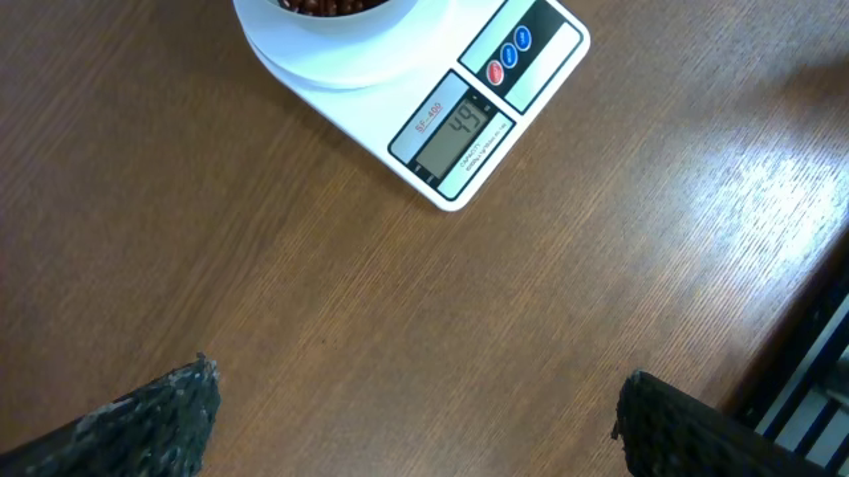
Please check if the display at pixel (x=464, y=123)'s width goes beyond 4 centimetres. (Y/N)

N

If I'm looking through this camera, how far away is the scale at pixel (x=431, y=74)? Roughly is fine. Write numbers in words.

twenty-eight centimetres

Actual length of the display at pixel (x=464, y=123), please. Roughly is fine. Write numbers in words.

five centimetres

